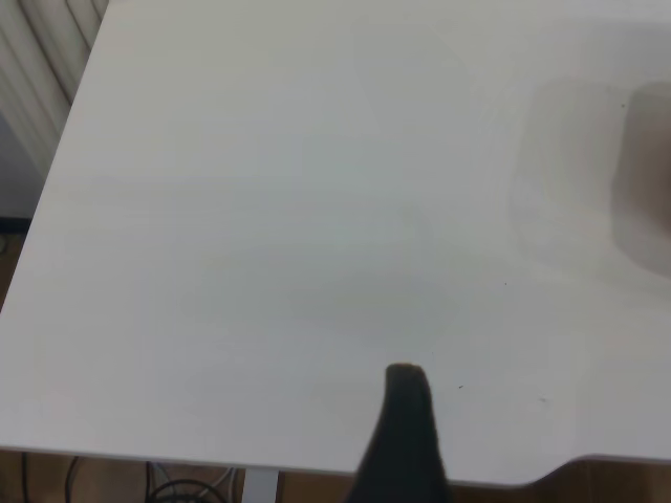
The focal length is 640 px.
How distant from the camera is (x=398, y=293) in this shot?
51.6 cm

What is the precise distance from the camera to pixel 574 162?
22.59 inches

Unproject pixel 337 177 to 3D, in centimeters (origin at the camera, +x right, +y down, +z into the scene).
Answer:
(-0.5, -7.2, 56.8)

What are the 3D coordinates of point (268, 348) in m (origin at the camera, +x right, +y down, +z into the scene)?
(-0.057, 0.069, 0.495)

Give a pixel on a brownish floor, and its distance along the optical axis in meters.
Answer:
(125, 482), 1.234 meters

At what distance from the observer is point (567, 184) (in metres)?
0.563

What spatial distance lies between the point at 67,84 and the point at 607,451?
2.285 feet

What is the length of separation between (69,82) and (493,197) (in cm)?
52.4

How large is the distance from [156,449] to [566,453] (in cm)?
29.1

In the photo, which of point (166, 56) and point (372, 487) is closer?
point (372, 487)

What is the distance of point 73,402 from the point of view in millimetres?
476

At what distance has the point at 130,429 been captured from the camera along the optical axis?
468 millimetres

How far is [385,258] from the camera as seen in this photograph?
531 millimetres

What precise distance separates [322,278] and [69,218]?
222 mm

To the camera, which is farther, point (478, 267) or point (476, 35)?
point (476, 35)

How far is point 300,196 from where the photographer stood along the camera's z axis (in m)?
0.559

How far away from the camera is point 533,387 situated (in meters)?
0.481

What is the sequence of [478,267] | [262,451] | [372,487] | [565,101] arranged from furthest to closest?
[565,101], [478,267], [262,451], [372,487]
